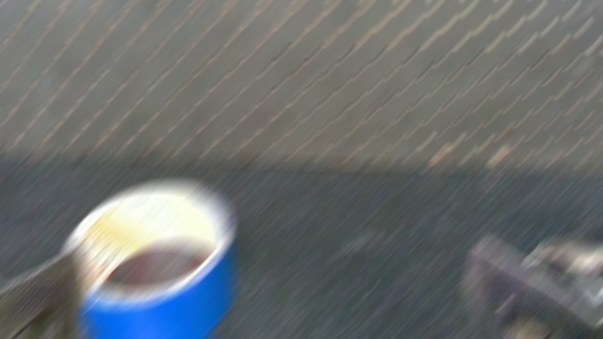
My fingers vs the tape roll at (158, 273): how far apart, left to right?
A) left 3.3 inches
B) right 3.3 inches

A) left 3.3 inches

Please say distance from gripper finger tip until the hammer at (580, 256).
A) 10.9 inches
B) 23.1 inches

A) 10.9 inches

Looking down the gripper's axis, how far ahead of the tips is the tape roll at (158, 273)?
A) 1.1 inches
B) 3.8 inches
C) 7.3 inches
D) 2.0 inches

B) 3.8 inches

